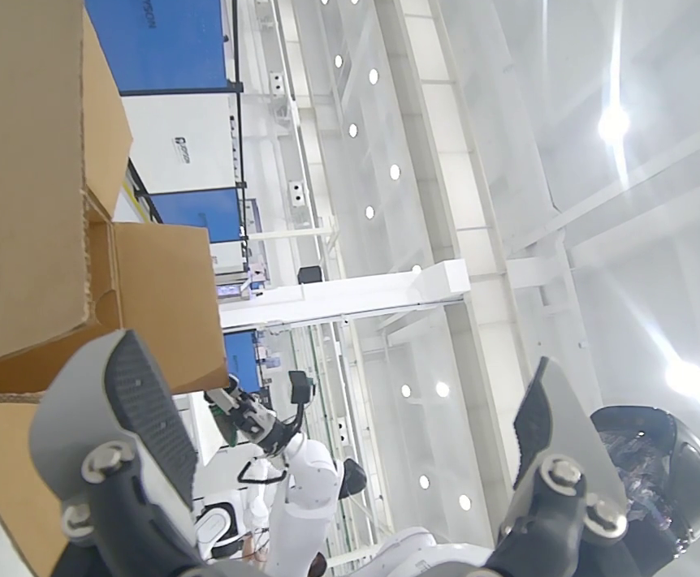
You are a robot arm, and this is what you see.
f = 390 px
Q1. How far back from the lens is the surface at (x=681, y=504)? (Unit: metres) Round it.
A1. 0.43 m

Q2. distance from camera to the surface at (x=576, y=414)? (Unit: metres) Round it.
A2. 0.09 m

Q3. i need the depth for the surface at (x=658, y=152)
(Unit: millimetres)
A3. 3597 mm

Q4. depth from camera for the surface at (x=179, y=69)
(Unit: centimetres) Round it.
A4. 272 cm

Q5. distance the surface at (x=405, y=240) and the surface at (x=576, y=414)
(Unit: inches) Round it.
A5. 233 in

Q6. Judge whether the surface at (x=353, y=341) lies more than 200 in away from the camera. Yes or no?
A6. yes

